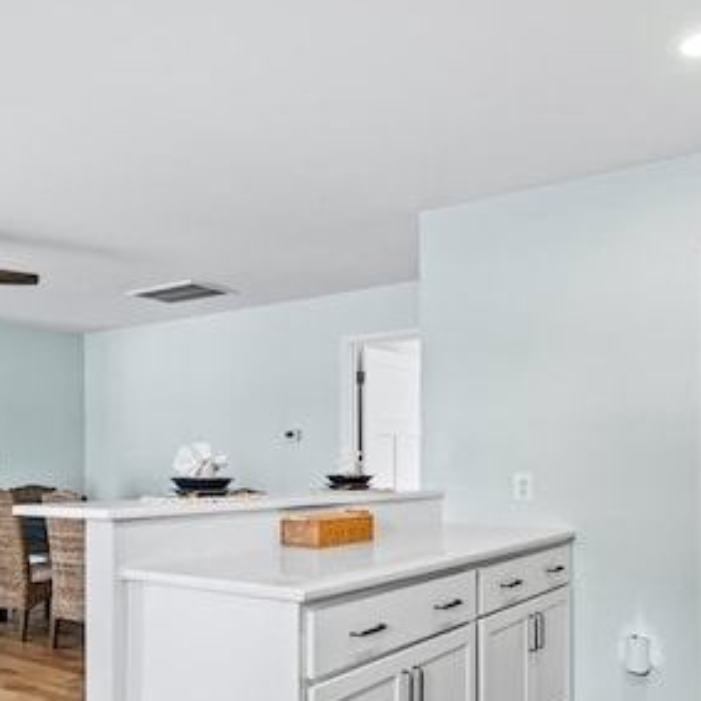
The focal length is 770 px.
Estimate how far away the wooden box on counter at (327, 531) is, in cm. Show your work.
Opposite edges: (279, 533), (375, 524)
Physical size ~ 30.9 cm
Size in pixels = sqrt((375 - 279)**2 + (533 - 524)**2) = 96 px
Distance from the camera = focal length * physical size / size in pixels = 770 * 30.9 / 96 = 247.8 cm
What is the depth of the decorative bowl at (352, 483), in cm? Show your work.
Opposite edges: (326, 481), (371, 482)
Physical size ~ 19.7 cm
Size in pixels = sqrt((371 - 326)**2 + (482 - 481)**2) = 45 px
Distance from the camera = focal length * physical size / size in pixels = 770 * 19.7 / 45 = 337.1 cm
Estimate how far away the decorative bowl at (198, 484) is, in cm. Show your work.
Opposite edges: (173, 484), (231, 484)
Physical size ~ 19.7 cm
Size in pixels = 231 - 173 = 58 px
Distance from the camera = focal length * physical size / size in pixels = 770 * 19.7 / 58 = 261.5 cm
